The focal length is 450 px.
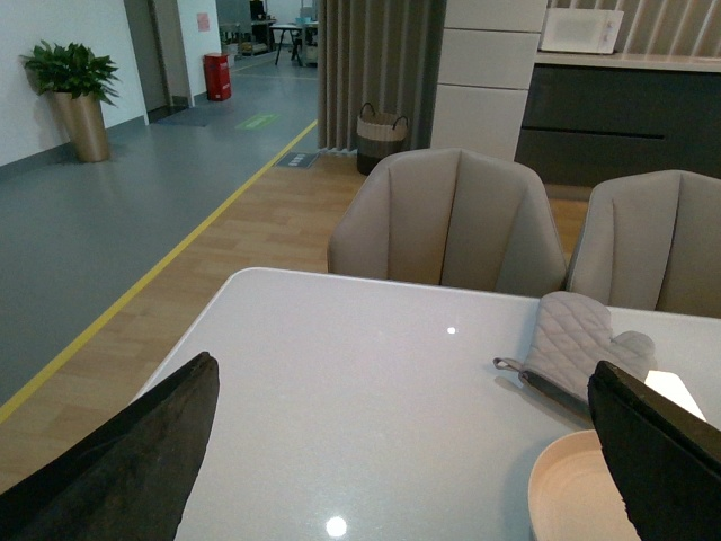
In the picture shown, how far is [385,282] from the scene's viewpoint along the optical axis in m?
0.826

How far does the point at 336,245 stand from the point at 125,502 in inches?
31.91

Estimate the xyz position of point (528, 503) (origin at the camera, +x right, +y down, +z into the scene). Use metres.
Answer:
(0.151, 0.202, 0.399)

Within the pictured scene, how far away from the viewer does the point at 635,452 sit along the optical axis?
0.275 ft

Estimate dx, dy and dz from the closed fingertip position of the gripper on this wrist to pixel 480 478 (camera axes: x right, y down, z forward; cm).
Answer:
(11.7, 18.9, 36.4)

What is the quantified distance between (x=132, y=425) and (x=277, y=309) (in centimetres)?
67.6

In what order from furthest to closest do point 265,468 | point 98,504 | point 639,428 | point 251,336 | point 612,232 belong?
point 612,232, point 251,336, point 265,468, point 639,428, point 98,504

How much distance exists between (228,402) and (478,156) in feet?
2.005

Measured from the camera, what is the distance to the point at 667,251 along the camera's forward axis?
0.815 metres

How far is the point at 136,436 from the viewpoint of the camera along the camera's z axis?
0.071 metres

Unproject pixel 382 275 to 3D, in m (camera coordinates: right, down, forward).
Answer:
(0.045, -0.003, 0.908)

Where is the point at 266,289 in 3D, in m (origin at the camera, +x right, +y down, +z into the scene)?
(-0.165, 0.022, 0.795)

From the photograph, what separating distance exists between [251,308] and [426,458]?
0.383 metres

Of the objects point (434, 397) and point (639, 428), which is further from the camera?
point (434, 397)

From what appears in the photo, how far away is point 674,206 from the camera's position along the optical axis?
2.597ft

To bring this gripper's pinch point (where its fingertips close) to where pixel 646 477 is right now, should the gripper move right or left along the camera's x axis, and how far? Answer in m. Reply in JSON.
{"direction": "right", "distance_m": 0.044}

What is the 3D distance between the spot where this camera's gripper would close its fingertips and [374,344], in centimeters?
56.6

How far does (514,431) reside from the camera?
520 millimetres

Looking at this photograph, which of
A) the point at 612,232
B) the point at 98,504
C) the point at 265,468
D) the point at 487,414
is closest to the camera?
the point at 98,504

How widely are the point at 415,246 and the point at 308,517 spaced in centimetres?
56.2

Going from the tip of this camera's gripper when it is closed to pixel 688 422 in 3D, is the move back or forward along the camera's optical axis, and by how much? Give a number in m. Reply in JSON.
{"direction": "back", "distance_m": 0.023}

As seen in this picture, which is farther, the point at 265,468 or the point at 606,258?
the point at 606,258

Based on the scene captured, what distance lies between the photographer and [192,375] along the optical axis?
0.088 meters

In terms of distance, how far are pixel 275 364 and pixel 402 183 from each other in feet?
1.374

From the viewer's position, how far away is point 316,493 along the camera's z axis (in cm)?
44.7

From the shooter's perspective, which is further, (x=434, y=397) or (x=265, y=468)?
(x=434, y=397)

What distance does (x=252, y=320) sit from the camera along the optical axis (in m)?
0.709
